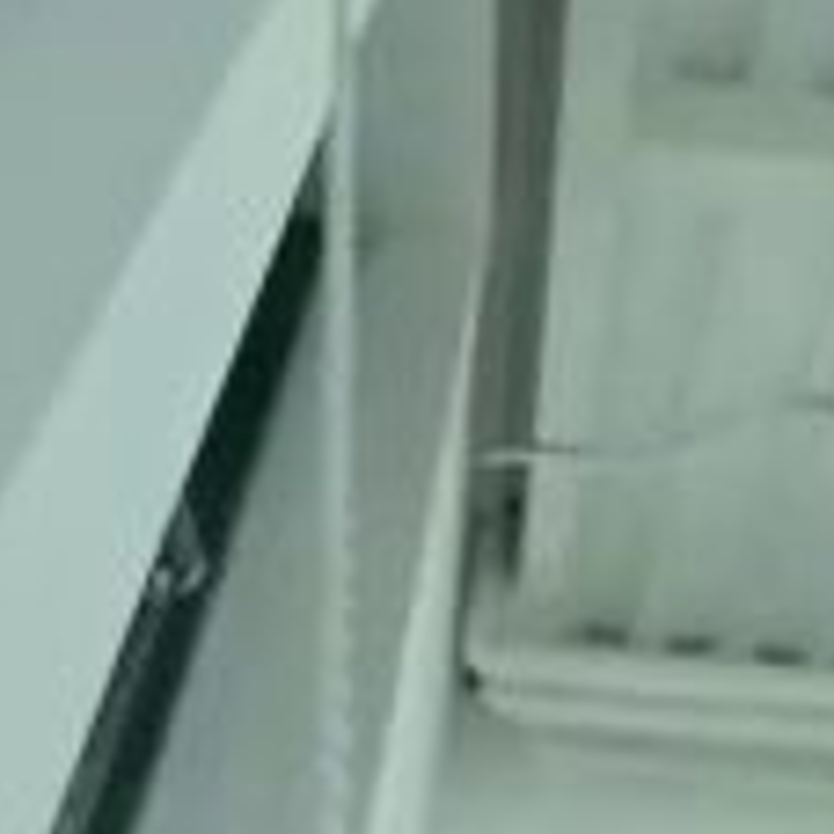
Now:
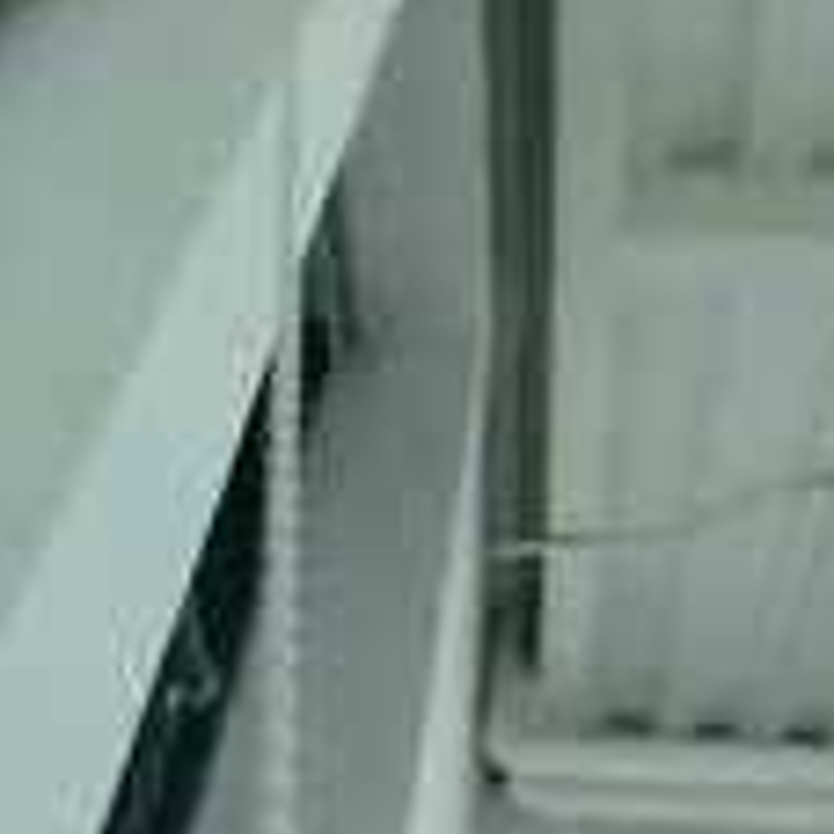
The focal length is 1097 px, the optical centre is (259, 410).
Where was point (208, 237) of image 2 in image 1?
[218, 122]
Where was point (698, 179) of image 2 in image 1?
[706, 93]
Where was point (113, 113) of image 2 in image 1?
out of view
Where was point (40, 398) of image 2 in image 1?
[48, 270]
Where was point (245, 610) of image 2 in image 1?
[238, 498]
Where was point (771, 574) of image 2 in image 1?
[754, 495]
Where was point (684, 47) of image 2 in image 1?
out of view
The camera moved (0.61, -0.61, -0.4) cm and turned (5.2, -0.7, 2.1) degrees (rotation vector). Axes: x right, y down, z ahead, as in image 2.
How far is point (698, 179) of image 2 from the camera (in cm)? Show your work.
Same point in image 1: (706, 93)
Lens distortion: too large to triangulate
Depth by eye ≈ 156.9 cm
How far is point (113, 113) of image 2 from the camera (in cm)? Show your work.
Same point in image 1: out of view, so can't triangulate
Depth by eye ≈ 42.1 cm
